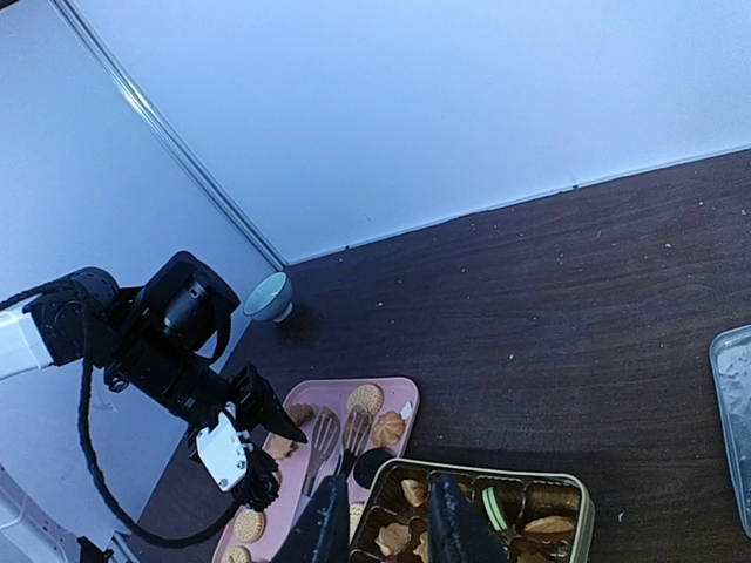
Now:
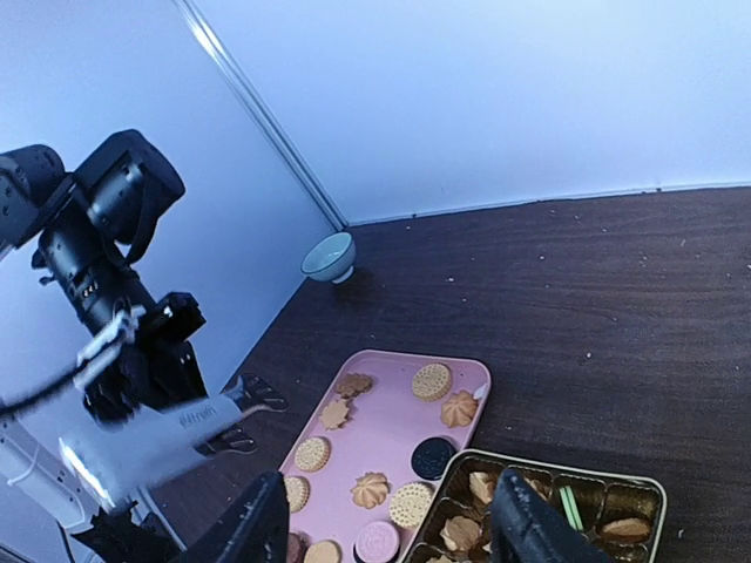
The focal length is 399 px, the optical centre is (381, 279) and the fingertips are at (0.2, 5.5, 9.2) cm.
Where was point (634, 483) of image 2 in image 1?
[552, 480]
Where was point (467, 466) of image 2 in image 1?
[397, 475]
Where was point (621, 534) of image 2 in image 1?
[545, 531]
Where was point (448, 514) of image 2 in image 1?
[383, 521]
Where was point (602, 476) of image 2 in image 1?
[520, 475]
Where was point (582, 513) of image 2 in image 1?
[507, 511]
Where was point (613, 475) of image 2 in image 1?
[530, 474]
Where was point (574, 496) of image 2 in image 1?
[496, 496]
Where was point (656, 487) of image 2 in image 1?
[574, 482]
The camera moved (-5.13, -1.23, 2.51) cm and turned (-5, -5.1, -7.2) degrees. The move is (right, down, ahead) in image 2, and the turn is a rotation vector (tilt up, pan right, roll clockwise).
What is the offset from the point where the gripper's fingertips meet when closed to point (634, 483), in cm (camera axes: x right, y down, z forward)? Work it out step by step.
In image 1: (552, 480)
Lens distortion: too large to triangulate
Estimated depth ≈ 21.9 cm
Right of the camera ≈ 18.1 cm
Down from the camera ≈ 14.7 cm
From the fingertips = (right, down, depth) − fingertips = (18.1, 14.7, 21.9) − (0.2, 5.5, 9.2) = (17.9, 9.2, 12.7) cm
Would closing now pinch that exact spot? no
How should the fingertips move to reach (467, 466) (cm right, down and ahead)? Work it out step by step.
In image 1: (397, 475)
Lens distortion: too large to triangulate
Estimated depth ≈ 31.2 cm
Right of the camera ≈ 7.4 cm
Down from the camera ≈ 16.1 cm
From the fingertips = (right, down, depth) − fingertips = (7.4, 16.1, 31.2) − (0.2, 5.5, 9.2) = (7.2, 10.6, 22.0) cm
Would closing now pinch that exact spot? no
